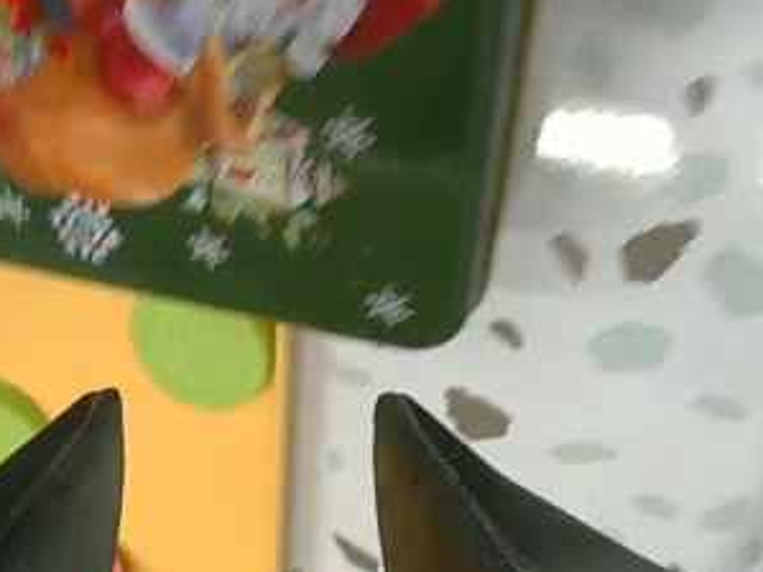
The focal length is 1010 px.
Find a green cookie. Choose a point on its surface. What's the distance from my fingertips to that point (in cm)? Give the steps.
Where the fingertips would meet: at (245, 417), depth ≈ 14.9 cm
Green cookie: at (202, 356), depth ≈ 29.1 cm
Ahead = object depth − fingertip depth = 29.1 − 14.9 = 14.2 cm
Right of the fingertips ≈ -1.4 cm
Down from the fingertips ≈ -0.1 cm
Total distance = √(ahead² + right² + down²) = √(14.2² + (-1.4)² + (-0.1)²) = 14.3 cm
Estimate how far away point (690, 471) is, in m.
0.262
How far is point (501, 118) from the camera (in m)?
0.188
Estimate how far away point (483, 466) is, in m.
0.114
